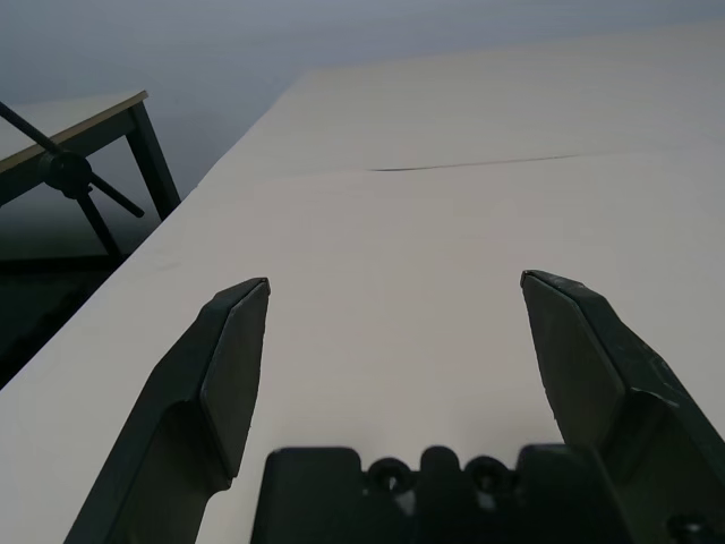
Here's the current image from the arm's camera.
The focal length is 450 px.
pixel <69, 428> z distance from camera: 8.4 inches.
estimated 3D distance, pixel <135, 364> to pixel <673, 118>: 20.8 inches.
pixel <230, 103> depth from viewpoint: 43.5 inches.
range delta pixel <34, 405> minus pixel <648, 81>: -13.0 inches.
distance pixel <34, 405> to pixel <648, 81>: 27.7 inches.
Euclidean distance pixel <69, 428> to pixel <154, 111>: 45.4 inches.
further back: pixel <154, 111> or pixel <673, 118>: Pixel <154, 111>.
